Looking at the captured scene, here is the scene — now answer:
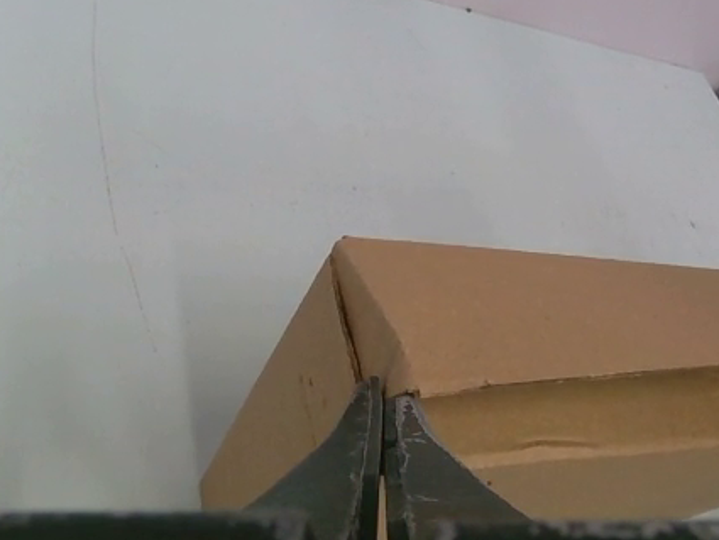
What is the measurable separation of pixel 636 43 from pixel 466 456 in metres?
0.700

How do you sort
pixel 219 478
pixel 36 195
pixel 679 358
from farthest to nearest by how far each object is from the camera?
pixel 36 195 → pixel 219 478 → pixel 679 358

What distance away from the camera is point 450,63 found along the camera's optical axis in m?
0.585

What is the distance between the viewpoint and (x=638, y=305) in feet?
0.667

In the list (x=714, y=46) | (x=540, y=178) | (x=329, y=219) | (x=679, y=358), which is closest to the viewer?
(x=679, y=358)

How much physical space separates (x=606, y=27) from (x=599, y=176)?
21.1cm

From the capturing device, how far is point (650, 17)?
69.9 cm

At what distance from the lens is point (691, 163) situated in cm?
66.1

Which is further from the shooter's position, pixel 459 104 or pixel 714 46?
pixel 714 46

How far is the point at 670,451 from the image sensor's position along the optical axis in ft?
0.624

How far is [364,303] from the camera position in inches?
6.67

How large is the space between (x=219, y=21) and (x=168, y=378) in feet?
0.933

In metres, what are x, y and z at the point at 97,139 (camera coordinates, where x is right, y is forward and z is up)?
(-0.152, 0.397, 0.075)

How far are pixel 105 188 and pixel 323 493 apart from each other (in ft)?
1.099

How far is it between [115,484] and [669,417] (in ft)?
0.762

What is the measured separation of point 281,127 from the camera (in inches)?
18.20

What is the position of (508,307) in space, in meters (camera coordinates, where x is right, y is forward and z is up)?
(0.041, 0.178, -0.010)

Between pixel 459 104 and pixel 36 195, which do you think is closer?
pixel 36 195

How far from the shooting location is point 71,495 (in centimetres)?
28.4

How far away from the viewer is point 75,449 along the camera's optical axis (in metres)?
0.296

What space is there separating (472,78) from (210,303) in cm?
33.9

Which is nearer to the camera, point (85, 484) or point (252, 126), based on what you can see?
point (85, 484)

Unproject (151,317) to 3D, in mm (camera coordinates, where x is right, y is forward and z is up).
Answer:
(-108, 347, -25)
